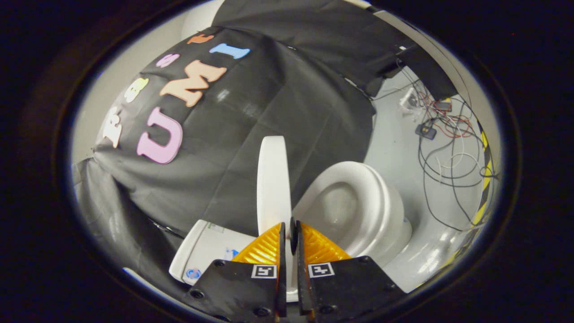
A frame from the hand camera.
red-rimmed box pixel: Not in frame
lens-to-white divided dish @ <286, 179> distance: Not visible
closest between the surface at <254, 272> and the surface at <171, 173>: The surface at <254, 272>
grey floor position in the image: <394, 148>
closest between the surface at <226, 268> and the surface at <243, 113>: The surface at <226, 268>
